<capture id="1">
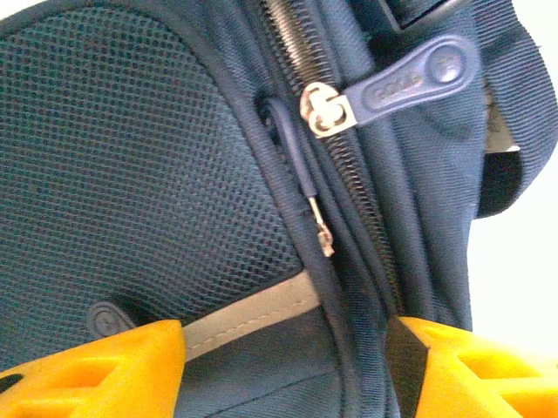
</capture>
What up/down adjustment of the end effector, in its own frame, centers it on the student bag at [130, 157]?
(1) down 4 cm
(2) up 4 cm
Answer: 2
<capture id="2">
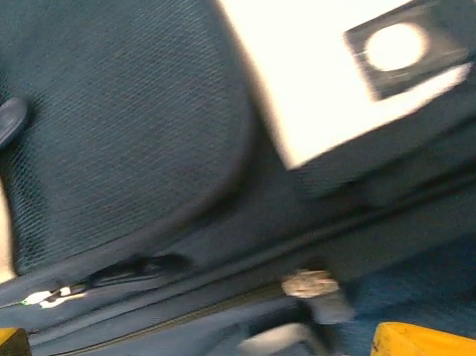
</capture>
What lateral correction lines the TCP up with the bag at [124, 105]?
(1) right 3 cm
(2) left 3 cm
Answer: 2
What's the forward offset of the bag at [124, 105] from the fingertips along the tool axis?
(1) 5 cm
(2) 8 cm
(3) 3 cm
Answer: 2
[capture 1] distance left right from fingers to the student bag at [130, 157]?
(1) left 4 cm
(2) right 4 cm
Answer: 1
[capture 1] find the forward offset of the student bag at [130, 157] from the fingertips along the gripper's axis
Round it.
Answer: 2 cm
